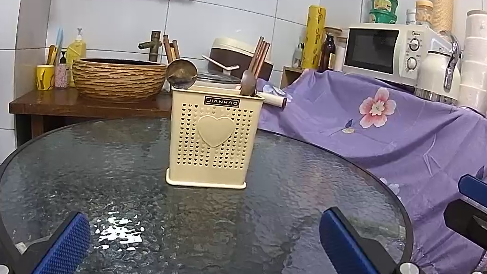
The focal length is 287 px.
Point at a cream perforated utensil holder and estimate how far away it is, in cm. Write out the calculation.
Position in the image: (213, 137)
Opposite edges: (210, 187), (217, 89)
Apparent size = sqrt((217 - 210)^2 + (187 - 89)^2) = 98 px
Real size ≈ 16.0 cm
Distance from the camera = focal length * real size / apparent size = 287 * 16.0 / 98 = 46.9 cm
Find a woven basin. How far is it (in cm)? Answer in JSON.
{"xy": [118, 78], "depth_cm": 94.9}
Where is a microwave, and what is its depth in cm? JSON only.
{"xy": [383, 50], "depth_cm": 99.8}
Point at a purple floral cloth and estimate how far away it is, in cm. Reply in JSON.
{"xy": [415, 141], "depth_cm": 69.9}
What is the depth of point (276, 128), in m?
1.046
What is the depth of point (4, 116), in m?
0.885
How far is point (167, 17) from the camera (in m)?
1.346
